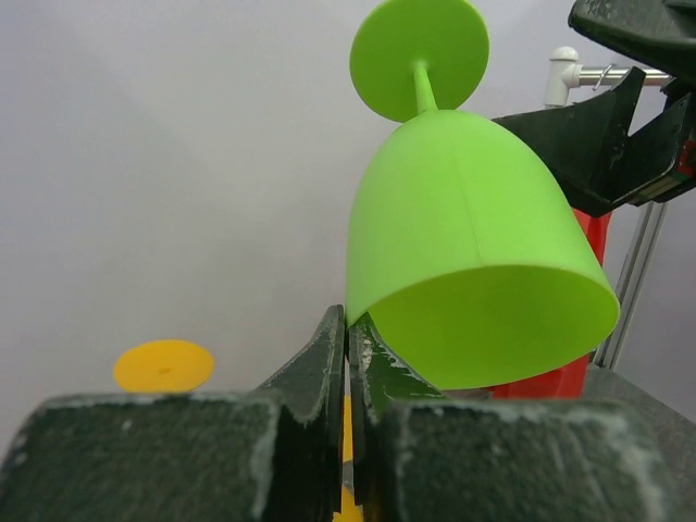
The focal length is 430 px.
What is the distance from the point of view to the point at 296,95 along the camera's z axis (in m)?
0.472

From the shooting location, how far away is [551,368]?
0.158 meters

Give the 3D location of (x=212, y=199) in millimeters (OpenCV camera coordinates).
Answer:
(-161, -69, 482)

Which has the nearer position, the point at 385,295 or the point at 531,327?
the point at 385,295

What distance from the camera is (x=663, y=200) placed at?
217 mm

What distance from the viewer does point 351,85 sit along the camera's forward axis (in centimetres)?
48.9

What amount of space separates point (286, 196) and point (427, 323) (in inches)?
14.36

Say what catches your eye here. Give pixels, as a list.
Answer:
- green wine glass (469,261)

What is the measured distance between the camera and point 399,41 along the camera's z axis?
0.217 m

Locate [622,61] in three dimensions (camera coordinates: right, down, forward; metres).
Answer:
(0.410, -0.304, 0.641)

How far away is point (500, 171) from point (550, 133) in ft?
0.421

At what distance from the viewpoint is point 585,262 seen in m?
0.119

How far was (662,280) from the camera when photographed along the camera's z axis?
80.8cm

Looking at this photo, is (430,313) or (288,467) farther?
(430,313)

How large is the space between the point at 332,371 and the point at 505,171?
84mm

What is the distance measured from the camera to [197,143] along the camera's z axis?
456 millimetres

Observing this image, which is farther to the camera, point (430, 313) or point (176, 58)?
point (176, 58)

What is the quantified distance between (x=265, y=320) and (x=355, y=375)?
48.3 cm
